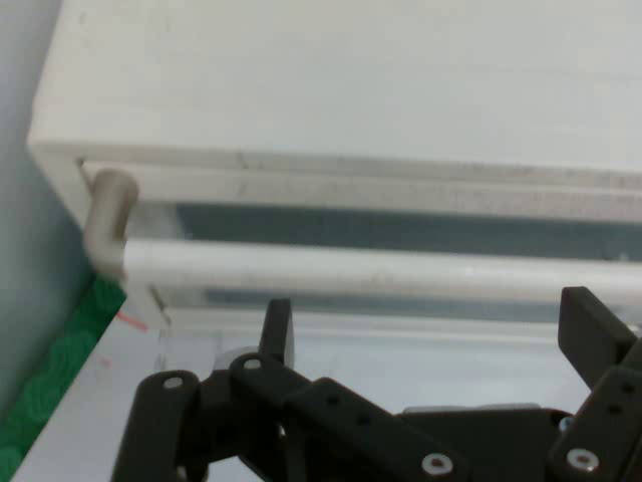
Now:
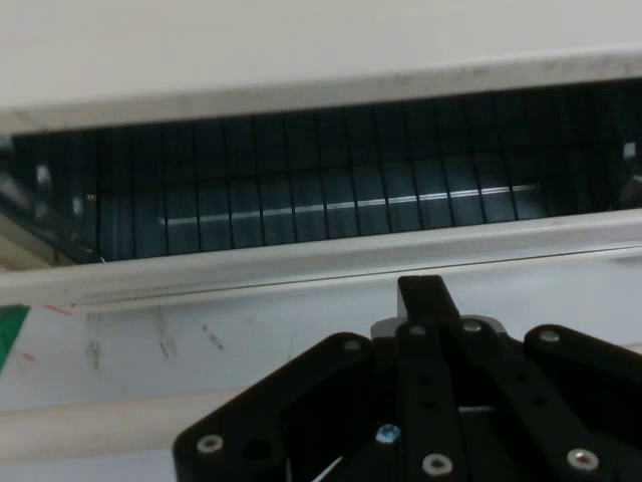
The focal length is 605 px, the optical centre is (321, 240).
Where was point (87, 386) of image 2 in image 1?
hidden
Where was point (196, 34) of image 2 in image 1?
[351, 124]
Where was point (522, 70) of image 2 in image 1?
[553, 174]
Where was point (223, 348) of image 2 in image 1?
hidden
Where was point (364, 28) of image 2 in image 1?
[457, 134]
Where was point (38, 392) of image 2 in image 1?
[110, 391]
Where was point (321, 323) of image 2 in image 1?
[354, 367]
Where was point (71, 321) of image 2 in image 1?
[145, 336]
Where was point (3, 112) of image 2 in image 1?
[226, 155]
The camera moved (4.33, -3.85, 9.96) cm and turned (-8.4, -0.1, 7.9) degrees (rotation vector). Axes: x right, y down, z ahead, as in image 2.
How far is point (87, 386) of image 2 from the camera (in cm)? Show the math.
In image 1: hidden, so can't triangulate
Depth ≈ 48.2 cm
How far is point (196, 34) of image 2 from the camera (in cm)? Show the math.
In image 1: (351, 124)
Lens distortion: small
Without the rotation = (351, 124) rotated by (8.4, 0.1, -7.9) degrees = (330, 26)
Disparity in x = 330 - 196 = 134 px
Pixels from centre = 330 - 321 = 9 px
Depth = (focal length · move right - pixels from centre · move ahead) / disparity = (605 · 4.33 - 9 · 9.96) / 134 = (2619.65 - 89.64) / 134 = 2530.01 / 134 = 18.9 cm
